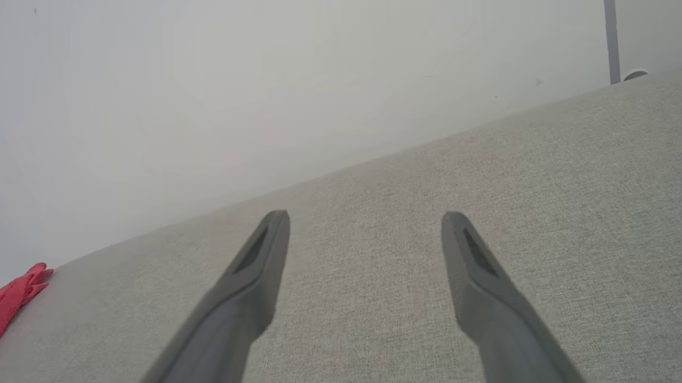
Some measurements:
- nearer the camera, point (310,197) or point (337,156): Point (310,197)
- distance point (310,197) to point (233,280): 339 mm
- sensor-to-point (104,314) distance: 413 mm
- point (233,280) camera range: 85 mm
